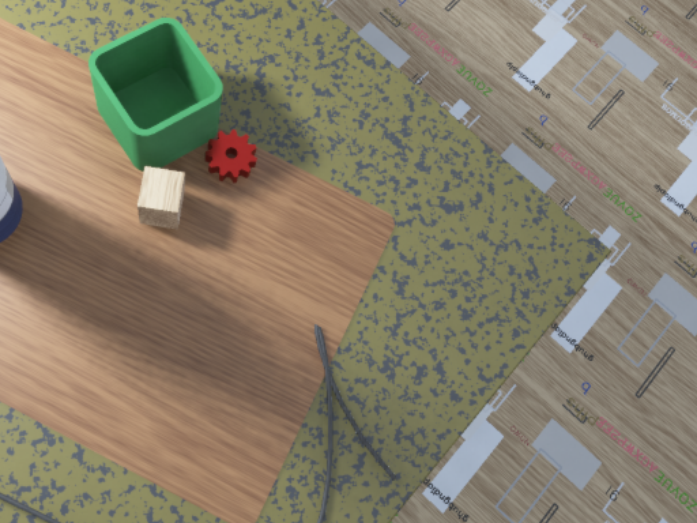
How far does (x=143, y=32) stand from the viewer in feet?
2.13

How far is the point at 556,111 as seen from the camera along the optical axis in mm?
1550

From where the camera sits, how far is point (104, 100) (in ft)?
2.12

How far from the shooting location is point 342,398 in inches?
26.48

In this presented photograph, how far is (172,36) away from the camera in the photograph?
0.68m

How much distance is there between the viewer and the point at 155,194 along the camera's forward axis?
642 millimetres

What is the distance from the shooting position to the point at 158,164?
686 millimetres

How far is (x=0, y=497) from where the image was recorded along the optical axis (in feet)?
1.90
